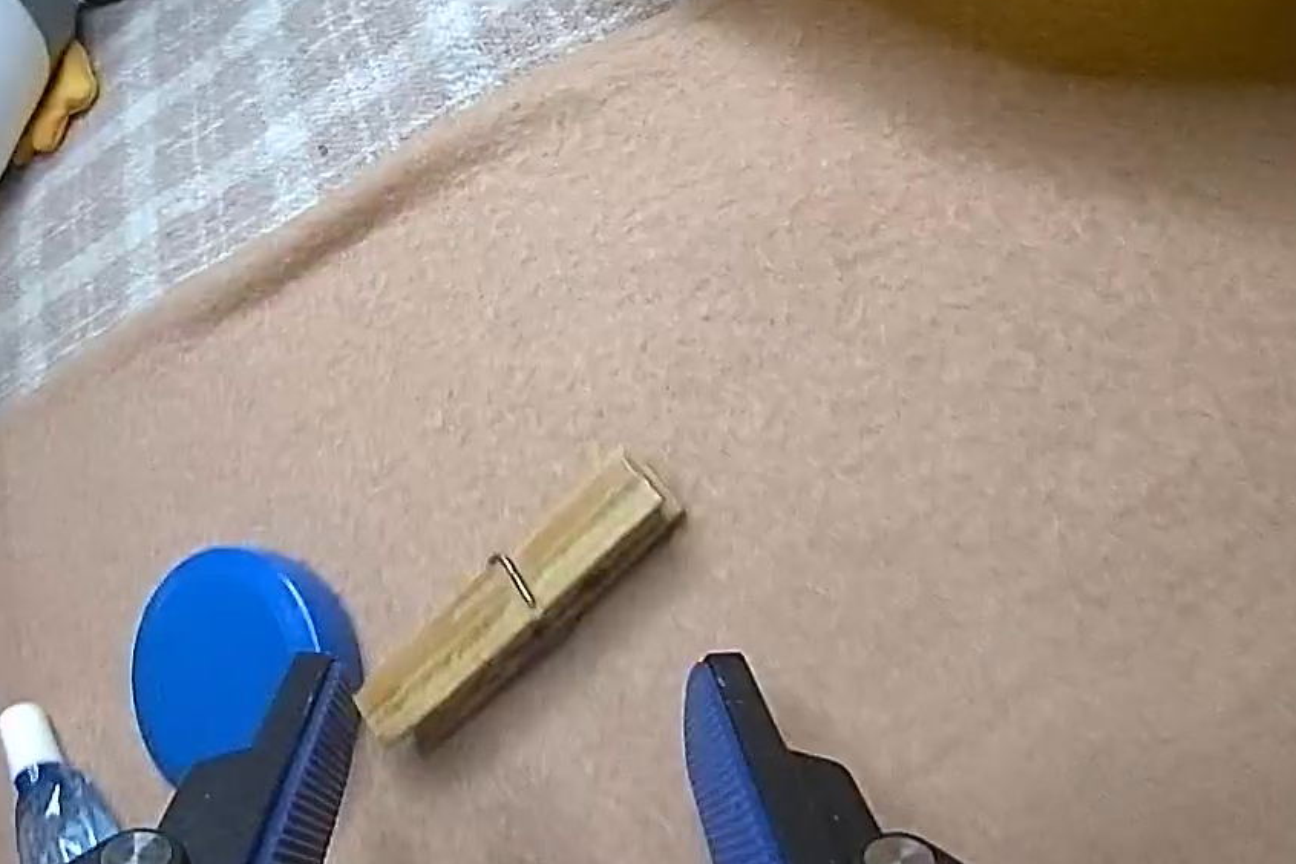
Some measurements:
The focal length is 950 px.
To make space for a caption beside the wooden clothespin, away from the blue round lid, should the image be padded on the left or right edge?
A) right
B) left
A) right
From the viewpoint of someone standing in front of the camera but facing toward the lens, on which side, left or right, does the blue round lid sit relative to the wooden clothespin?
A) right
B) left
A) right
